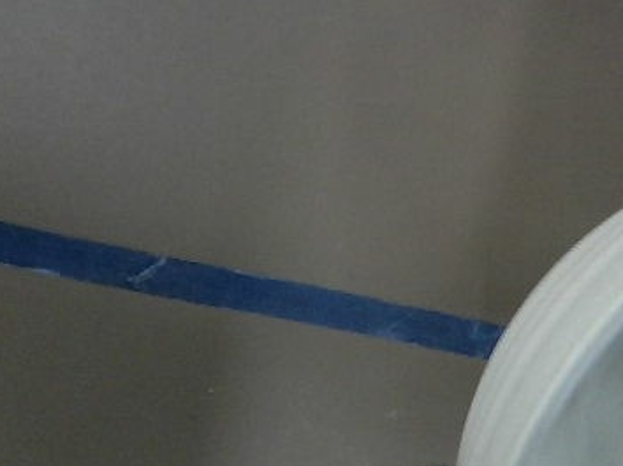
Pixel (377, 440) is zero centimetres above the table.
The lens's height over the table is eighteen centimetres.
